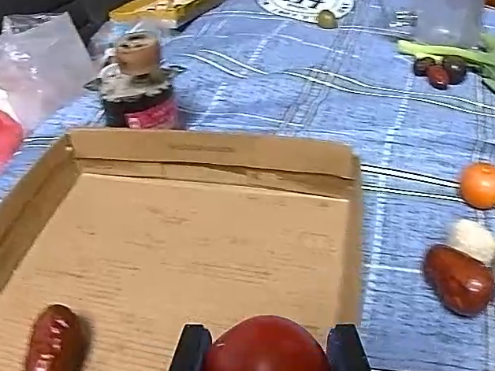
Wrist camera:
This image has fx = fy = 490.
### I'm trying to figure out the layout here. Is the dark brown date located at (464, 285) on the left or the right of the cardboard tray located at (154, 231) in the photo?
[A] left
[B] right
[B]

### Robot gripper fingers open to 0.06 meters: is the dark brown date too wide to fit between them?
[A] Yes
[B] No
[B]

